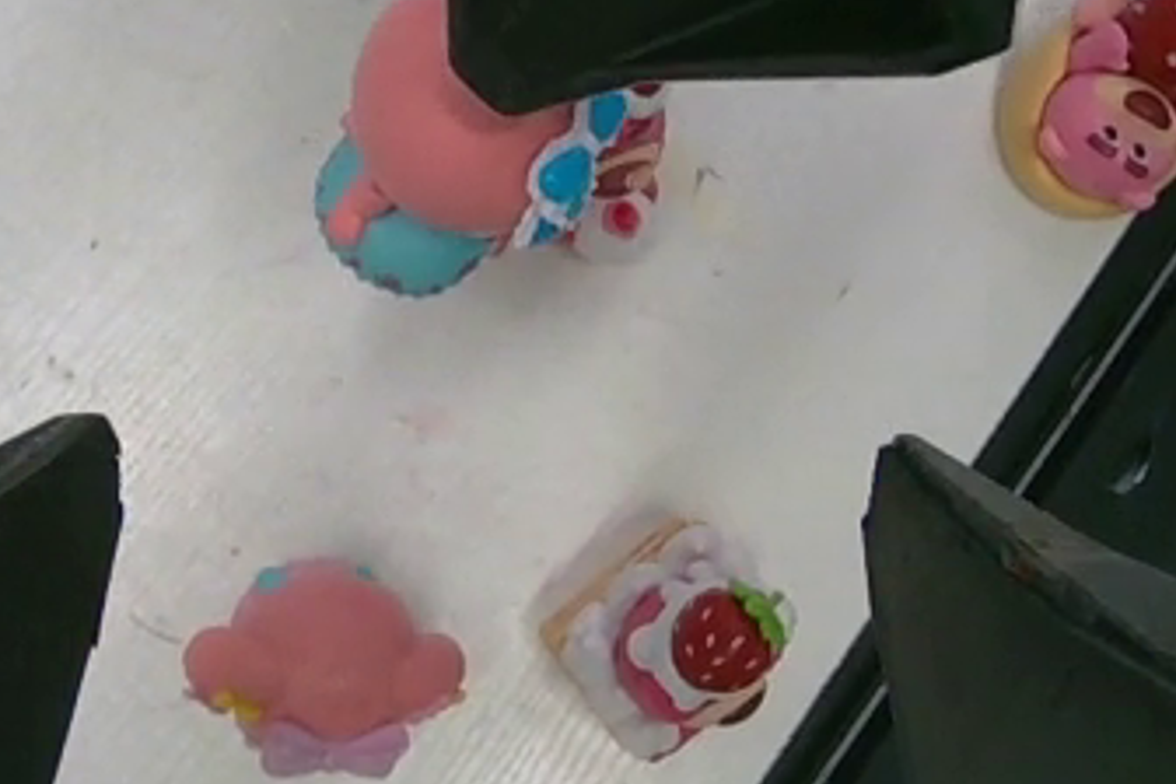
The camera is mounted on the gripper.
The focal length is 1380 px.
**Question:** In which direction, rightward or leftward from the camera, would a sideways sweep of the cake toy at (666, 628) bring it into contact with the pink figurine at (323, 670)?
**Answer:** Leftward.

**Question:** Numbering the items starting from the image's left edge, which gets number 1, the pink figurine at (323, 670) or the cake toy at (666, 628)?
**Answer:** The pink figurine.

